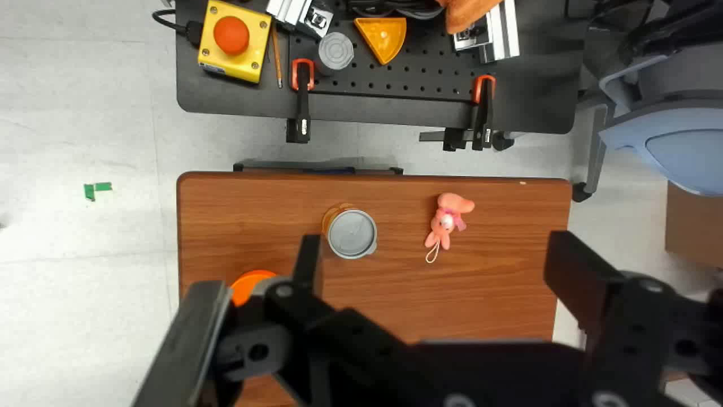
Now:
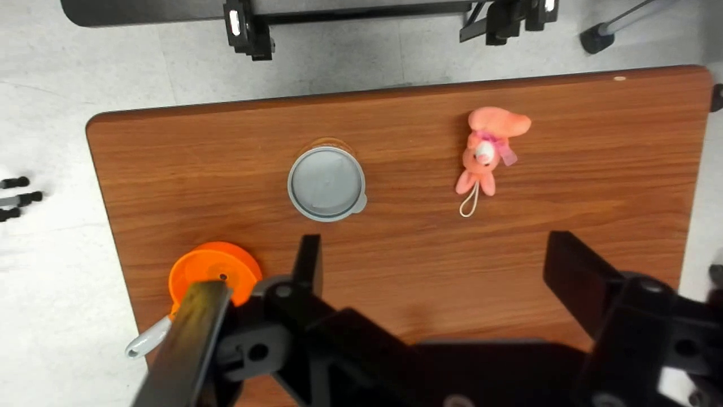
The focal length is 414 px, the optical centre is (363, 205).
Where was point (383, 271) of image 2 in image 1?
[372, 298]
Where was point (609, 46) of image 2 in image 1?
[510, 146]
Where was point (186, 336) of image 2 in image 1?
on the gripper
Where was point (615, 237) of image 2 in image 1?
[519, 282]
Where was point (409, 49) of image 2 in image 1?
[362, 130]
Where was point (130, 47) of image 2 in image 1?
[121, 100]
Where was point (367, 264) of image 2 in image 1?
[362, 292]
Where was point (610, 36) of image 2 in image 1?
[511, 140]
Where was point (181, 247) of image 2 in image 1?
[230, 273]
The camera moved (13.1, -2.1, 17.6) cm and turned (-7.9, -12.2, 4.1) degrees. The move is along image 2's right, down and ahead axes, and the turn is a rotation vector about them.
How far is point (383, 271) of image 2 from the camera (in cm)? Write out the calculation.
Same point in image 1: (372, 298)
Lens distortion: small
Corrected for the turn = (372, 298) rotated by (7.9, 12.2, -4.1) degrees = (466, 237)
Parallax in x = 466 - 383 = 83 px
Pixels from centre = 466 - 363 = 103 px
Depth = (focal length · move right - pixels from centre · move ahead) / parallax = (414 · 13.1 - 103 · 17.6) / 83 = (5423.4 - 1812.8) / 83 = 3610.6 / 83 = 43.5 cm
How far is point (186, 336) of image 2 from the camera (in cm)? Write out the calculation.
Same point in image 1: it moves with the camera, so can't triangulate
Depth ≈ 9.7 cm
